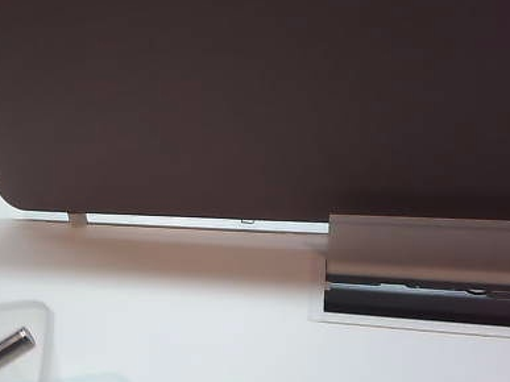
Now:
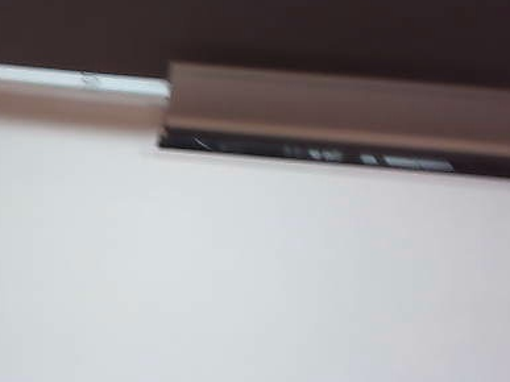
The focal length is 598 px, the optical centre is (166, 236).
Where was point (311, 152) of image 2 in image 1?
[484, 303]
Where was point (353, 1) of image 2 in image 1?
out of view
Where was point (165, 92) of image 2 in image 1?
[321, 231]
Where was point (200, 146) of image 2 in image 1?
[367, 302]
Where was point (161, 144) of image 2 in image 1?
[325, 304]
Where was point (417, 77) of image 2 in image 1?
out of view
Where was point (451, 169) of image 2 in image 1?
out of view
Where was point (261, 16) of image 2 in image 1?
[421, 168]
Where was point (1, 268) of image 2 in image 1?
out of view
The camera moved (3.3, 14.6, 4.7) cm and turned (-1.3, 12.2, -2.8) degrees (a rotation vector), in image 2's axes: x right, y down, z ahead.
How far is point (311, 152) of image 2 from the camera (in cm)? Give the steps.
In image 1: (484, 303)
Lens distortion: small
Corrected for the turn = (484, 303) rotated by (1.3, -12.2, 2.8) degrees = (332, 296)
Parallax in y = 296 - 152 = 144 px
Pixels from centre = 296 - 236 = 60 px
Depth = (focal length × move down - pixels from centre × move ahead) / parallax = (598 × 14.6 - 60 × 4.7) / 144 = (8730.8 - 282) / 144 = 8448.8 / 144 = 58.7 cm
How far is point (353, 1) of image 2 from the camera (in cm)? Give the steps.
In image 1: out of view, so can't triangulate
Estimated depth ≈ 58.5 cm
